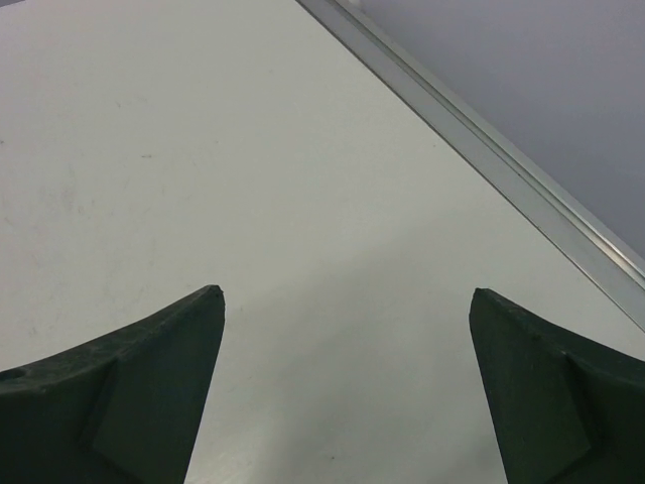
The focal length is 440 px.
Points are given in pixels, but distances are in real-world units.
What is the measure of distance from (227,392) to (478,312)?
0.14 m

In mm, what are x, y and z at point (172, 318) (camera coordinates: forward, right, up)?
(114, -38, -19)

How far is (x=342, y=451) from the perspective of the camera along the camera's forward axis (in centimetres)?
20.3

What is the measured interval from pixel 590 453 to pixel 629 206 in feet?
0.89

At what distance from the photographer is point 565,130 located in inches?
11.71

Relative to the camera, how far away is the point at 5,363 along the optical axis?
0.769 feet

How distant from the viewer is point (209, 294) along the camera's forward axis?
0.453 feet

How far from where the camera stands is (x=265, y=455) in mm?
204

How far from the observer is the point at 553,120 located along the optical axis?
30.3cm

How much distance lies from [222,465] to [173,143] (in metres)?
0.21

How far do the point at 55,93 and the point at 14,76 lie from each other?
4.4 centimetres

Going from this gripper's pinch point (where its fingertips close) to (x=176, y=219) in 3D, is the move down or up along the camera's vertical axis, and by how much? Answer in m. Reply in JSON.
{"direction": "up", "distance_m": 0.032}

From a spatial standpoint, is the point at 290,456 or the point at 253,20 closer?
the point at 290,456

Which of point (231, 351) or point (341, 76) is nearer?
point (231, 351)

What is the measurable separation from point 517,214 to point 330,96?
0.542ft

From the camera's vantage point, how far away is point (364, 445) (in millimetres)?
203

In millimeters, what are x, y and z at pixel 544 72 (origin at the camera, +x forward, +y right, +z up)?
(294, 156, 120)

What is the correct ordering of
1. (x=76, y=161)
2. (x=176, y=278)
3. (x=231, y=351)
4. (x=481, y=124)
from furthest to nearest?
(x=481, y=124) > (x=76, y=161) > (x=176, y=278) > (x=231, y=351)

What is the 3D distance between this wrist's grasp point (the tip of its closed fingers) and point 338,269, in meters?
0.10

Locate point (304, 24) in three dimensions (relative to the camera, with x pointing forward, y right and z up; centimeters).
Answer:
(39.0, -1.5, 19.3)

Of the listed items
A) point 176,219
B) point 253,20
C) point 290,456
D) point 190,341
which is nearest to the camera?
point 190,341

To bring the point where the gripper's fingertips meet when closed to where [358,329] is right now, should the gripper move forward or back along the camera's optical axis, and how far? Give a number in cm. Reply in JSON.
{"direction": "forward", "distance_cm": 8.5}

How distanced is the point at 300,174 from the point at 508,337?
0.21 m

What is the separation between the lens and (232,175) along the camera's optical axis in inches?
11.68

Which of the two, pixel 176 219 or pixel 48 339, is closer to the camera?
pixel 48 339

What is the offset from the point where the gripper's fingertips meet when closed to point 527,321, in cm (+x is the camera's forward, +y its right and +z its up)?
(-4.4, 4.2, -0.2)

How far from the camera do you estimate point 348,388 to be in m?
0.22
